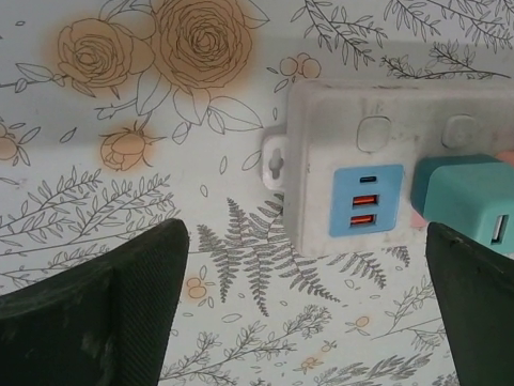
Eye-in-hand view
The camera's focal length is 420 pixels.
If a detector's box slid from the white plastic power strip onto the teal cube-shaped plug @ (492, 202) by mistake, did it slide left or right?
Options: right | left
right
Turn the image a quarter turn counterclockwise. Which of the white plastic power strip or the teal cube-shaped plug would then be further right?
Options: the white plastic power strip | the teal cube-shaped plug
the teal cube-shaped plug
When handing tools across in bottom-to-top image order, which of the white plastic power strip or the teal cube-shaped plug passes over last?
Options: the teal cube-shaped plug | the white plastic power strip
the white plastic power strip
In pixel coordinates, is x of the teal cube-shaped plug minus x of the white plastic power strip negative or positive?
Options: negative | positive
positive
